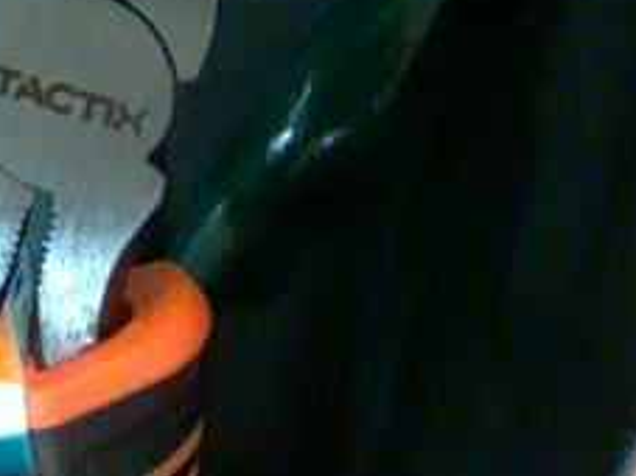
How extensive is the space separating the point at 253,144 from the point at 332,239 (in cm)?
2.2

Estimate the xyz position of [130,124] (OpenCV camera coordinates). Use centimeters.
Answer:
(-1.6, -1.0, 7.8)

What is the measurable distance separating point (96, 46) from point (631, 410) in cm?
5.8

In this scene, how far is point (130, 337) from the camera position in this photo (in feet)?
0.262

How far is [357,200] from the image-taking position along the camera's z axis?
141mm

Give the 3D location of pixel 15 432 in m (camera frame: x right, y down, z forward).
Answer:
(-0.048, 0.031, 0.139)

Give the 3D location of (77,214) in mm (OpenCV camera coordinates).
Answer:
(-21, -2, 78)

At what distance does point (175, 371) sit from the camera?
0.080 meters

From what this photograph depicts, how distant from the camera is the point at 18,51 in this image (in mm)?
74

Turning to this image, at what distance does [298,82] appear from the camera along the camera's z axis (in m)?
0.130

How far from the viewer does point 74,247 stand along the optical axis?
0.259 feet

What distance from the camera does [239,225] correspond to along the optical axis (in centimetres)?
13.3

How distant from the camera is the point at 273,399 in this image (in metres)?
0.155

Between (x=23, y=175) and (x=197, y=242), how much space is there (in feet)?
0.191

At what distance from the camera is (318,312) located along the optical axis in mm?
151
